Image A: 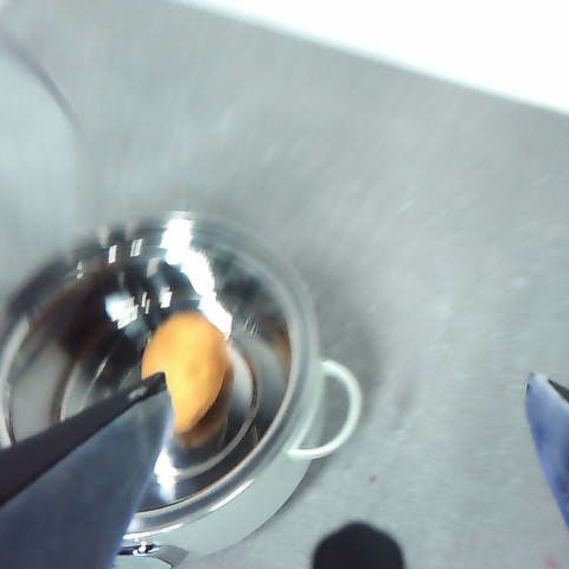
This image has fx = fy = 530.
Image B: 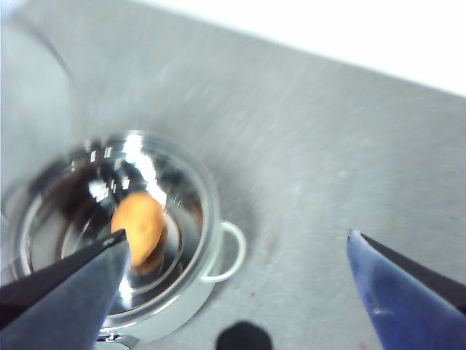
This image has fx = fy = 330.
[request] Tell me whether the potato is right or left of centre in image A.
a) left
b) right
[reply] a
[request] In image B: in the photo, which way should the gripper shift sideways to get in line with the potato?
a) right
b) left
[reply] b
